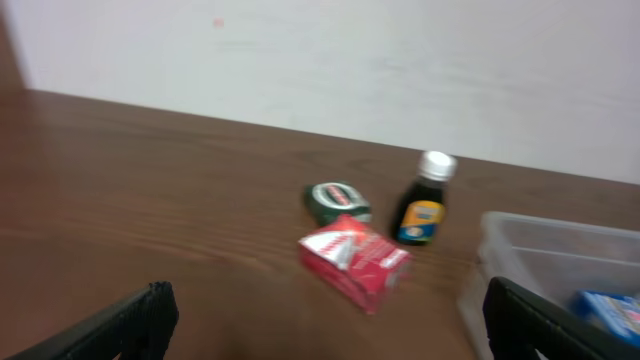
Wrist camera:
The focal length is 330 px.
Question: Estimate depth: the surface at (79, 36). I need it in mm.
Answer: 546 millimeters.

Question: Estimate depth: the surface at (314, 258). I need it in mm.
Answer: 309 millimeters.

Question: Estimate depth: the surface at (369, 182). I need it in mm.
Answer: 494 millimeters.

Question: Estimate depth: the surface at (191, 14). I need it in mm.
Answer: 518 millimeters.

Question: Estimate depth: the surface at (305, 206). I need it in mm.
Answer: 415 millimeters.

